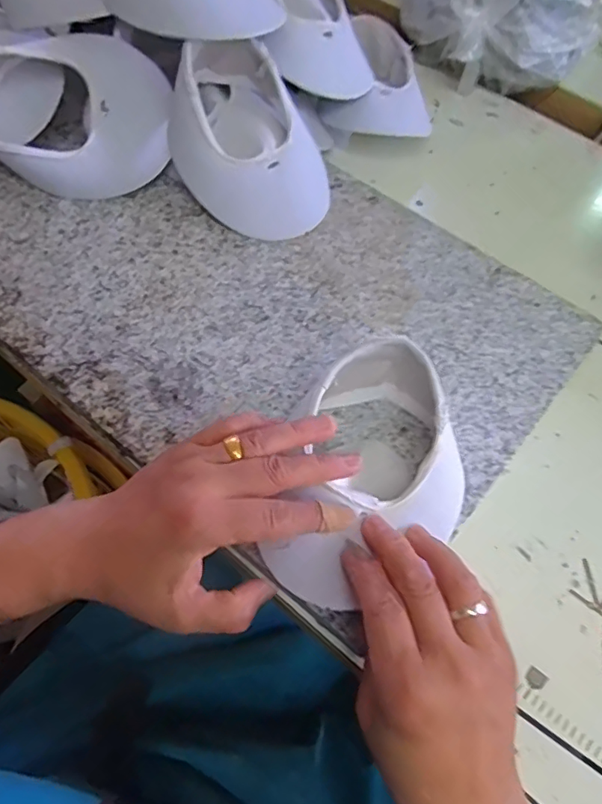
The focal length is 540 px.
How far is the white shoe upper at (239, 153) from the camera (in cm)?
41.9
